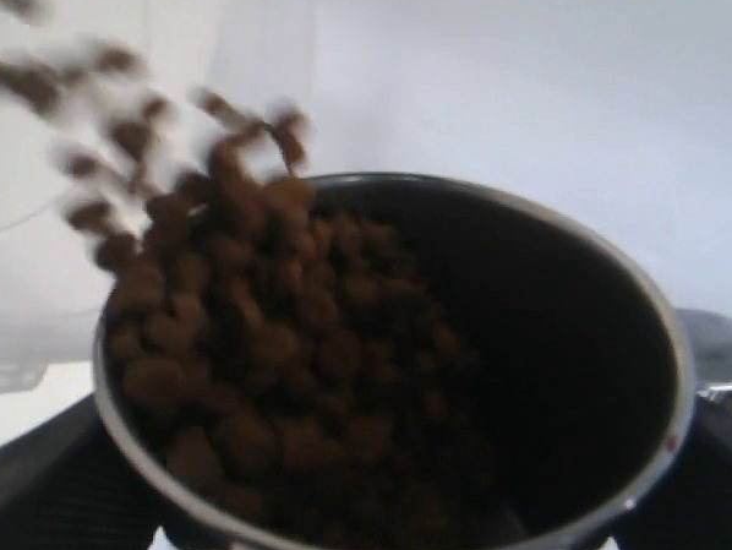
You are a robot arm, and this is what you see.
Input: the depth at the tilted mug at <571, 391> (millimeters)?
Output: 111 millimeters
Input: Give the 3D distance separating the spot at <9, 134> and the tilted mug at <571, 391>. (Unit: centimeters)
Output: 26.6 centimeters
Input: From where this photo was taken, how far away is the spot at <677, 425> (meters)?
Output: 0.079 meters
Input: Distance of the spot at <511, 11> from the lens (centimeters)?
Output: 29.8 centimeters
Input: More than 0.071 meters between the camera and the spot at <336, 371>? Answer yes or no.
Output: yes
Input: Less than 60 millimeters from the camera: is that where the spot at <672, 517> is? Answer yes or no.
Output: no
